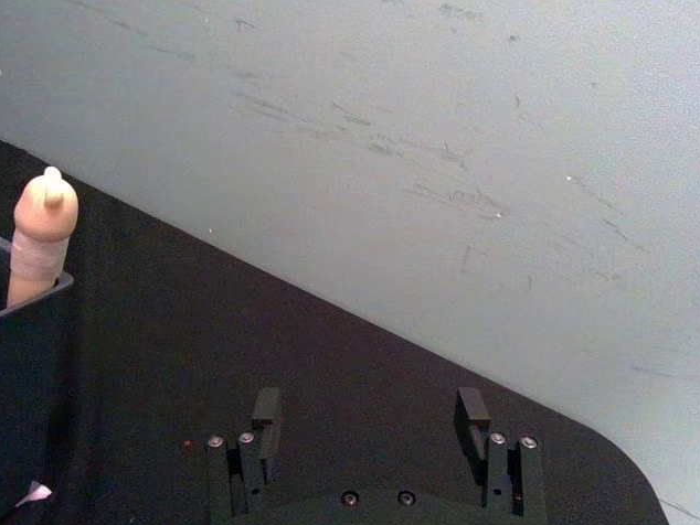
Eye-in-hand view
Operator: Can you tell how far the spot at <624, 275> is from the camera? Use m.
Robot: 0.372m
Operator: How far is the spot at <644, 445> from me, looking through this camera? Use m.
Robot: 0.425m
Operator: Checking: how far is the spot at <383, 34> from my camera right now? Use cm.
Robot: 35.6cm
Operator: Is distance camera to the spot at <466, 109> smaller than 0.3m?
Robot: no
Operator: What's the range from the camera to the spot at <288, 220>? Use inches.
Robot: 17.3in
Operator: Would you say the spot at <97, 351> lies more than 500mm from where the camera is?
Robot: no
